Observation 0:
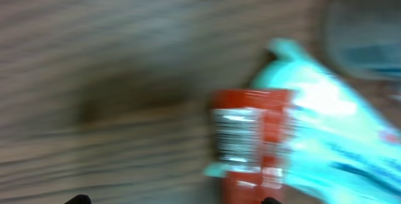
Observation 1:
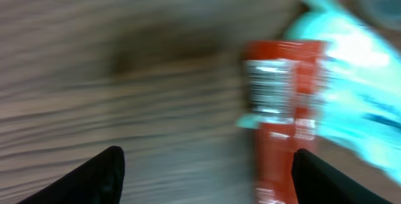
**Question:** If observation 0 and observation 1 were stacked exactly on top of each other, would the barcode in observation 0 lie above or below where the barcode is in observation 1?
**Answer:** below

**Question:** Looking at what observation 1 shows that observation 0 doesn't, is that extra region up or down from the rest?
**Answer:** down

